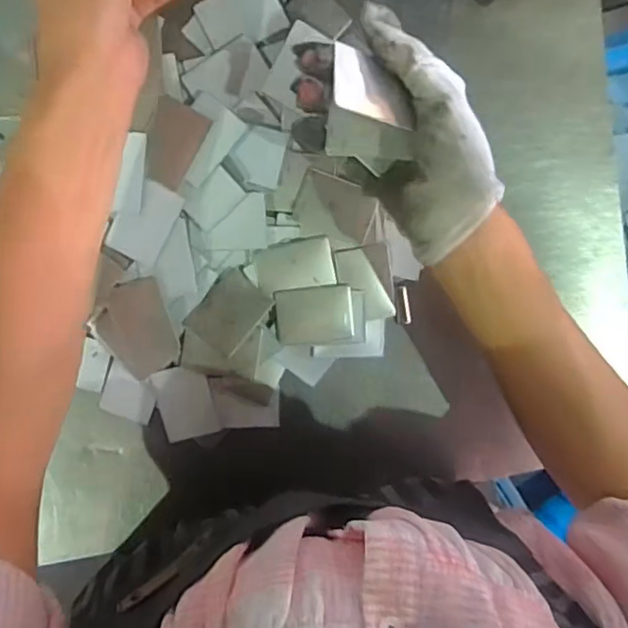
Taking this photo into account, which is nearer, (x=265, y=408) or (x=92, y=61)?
(x=92, y=61)

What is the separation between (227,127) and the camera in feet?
1.167

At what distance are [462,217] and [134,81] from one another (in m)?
0.168

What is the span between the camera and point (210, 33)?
0.364 m

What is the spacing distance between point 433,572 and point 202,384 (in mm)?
202

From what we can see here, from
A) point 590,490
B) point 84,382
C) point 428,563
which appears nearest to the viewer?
point 428,563

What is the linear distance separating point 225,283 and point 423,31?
0.201m

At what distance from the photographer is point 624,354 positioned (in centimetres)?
41.3

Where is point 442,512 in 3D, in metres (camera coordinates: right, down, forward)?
(0.077, 0.119, 0.365)

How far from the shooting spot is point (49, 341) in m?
0.277

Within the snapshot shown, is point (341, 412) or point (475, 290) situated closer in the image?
point (475, 290)

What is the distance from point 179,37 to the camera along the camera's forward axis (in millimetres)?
363

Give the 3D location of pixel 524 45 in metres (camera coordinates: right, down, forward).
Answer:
(0.135, -0.172, 0.391)

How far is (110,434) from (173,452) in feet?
0.142

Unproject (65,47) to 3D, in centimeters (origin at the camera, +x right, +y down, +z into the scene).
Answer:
(-10.6, -11.3, 25.9)

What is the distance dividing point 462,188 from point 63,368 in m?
0.209

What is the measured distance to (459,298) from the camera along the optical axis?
326 mm

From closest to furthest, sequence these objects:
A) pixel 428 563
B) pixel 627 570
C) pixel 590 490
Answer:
pixel 428 563
pixel 627 570
pixel 590 490

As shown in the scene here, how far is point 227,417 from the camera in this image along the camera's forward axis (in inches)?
15.60

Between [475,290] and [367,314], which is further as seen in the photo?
[367,314]

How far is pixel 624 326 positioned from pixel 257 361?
0.810 ft

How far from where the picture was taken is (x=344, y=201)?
37.8 centimetres

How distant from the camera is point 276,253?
0.380 m
